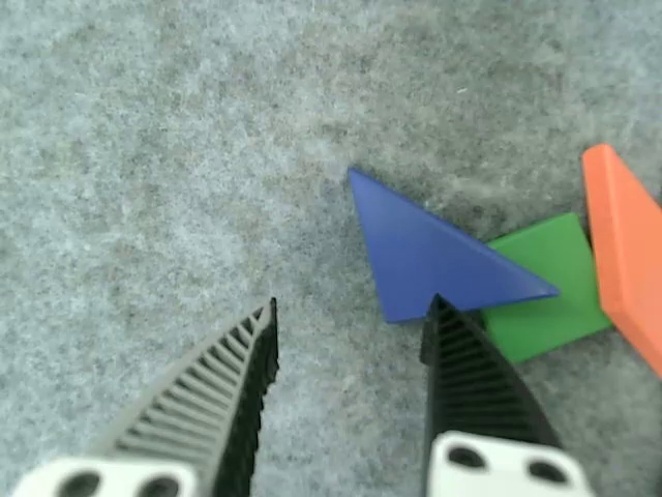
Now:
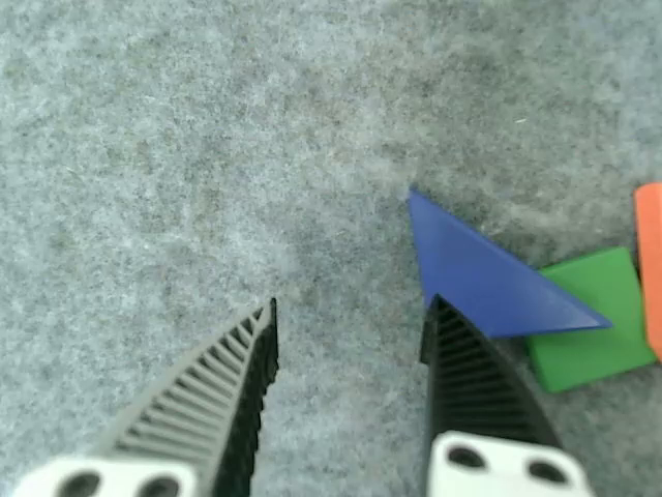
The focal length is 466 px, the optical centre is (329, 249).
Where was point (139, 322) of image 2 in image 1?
[89, 325]
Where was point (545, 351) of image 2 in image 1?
[500, 323]
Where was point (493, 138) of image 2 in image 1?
[435, 110]
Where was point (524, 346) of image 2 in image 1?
[480, 320]
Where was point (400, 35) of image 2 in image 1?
[333, 10]
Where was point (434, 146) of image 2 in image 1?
[375, 123]
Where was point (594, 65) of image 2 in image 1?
[532, 27]
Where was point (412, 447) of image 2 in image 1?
[374, 430]
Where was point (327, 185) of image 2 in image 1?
[268, 172]
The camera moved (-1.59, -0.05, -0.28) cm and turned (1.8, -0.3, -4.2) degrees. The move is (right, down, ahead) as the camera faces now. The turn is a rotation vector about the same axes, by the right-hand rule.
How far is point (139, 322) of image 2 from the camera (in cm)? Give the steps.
Match in image 1: (89, 325)
Lens distortion: small
Corrected for the turn = (89, 325) rotated by (-1.8, 0.3, 4.2) degrees = (85, 322)
Disparity in x = 85 - 139 = -54 px
Pixels from centre = 85 - 329 = -244 px
Depth = (focal length · move right - pixels from centre · move ahead) / disparity = (466 · (-1.59) - (-244) · (-0.28)) / (-54) = (-740.94 - 68.32) / (-54) = -809.26 / (-54) = 15.0 cm
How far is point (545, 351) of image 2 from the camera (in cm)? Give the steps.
Match in image 1: (500, 323)
Lens distortion: small
Corrected for the turn = (500, 323) rotated by (-1.8, 0.3, 4.2) degrees = (497, 351)
Disparity in x = 497 - 545 = -48 px
Pixels from centre = 497 - 329 = 168 px
Depth = (focal length · move right - pixels from centre · move ahead) / disparity = (466 · (-1.59) - 168 · (-0.28)) / (-48) = (-740.94 - (-47.04)) / (-48) = -693.9 / (-48) = 14.5 cm
